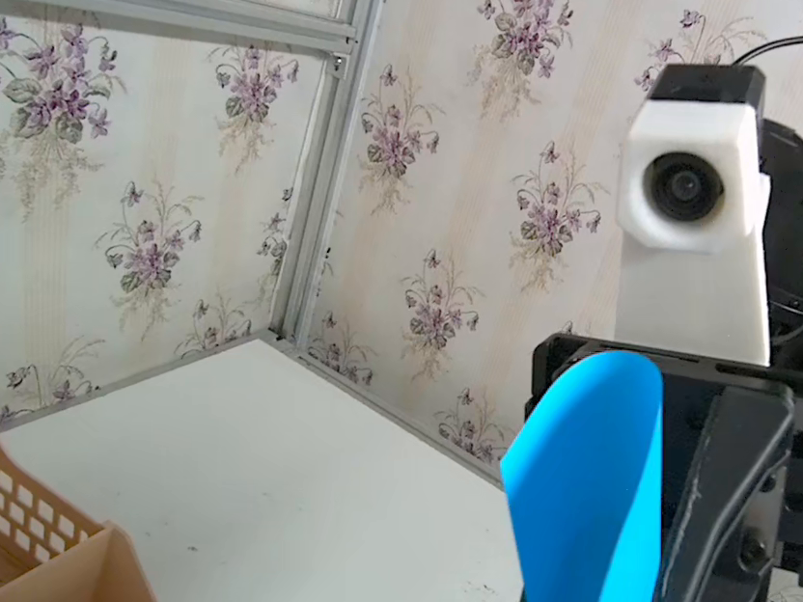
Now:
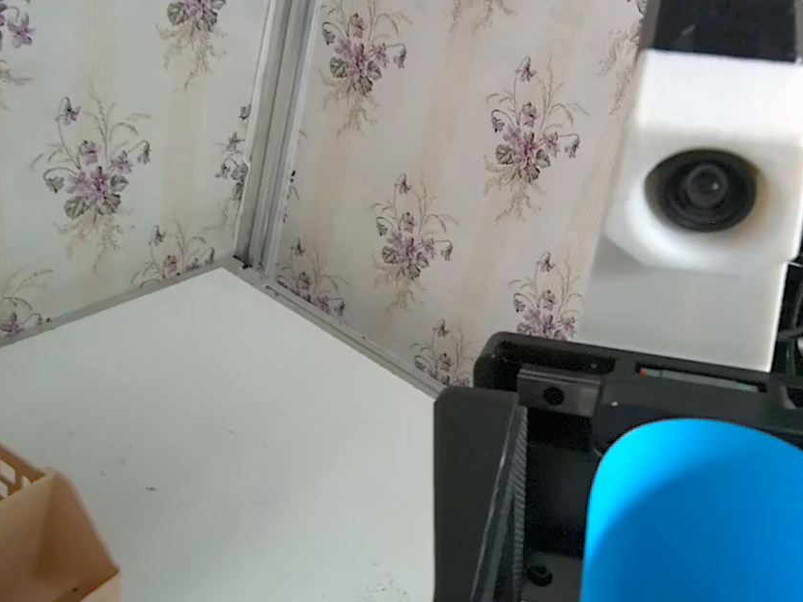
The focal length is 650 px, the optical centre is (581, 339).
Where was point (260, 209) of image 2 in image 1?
[295, 284]
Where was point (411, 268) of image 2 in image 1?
[438, 338]
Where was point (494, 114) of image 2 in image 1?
[520, 193]
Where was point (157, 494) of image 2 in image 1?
[198, 554]
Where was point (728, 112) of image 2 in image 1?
moved
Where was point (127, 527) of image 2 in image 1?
[170, 585]
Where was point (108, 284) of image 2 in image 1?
[153, 354]
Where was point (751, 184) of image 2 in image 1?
moved
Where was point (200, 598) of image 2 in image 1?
out of view
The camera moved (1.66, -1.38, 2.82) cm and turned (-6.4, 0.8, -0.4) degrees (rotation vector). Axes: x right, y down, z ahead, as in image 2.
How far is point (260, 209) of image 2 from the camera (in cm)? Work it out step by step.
In image 1: (295, 284)
Lens distortion: small, but non-square pixels can throw off triangulation
Depth ≈ 89.3 cm
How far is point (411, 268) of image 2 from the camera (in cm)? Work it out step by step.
In image 1: (438, 338)
Lens distortion: small
With the camera's turn undone = (438, 338) rotated by (6.4, -0.8, 0.4) degrees = (428, 264)
Shift in x = 428 - 411 = 17 px
Pixels from centre = 428 - 581 = -153 px
Depth = (focal length · move right - pixels from centre · move ahead) / shift = (650 · 1.66 - (-153) · 2.82) / 17 = (1079 - (-431.46)) / 17 = 1510.46 / 17 = 88.9 cm
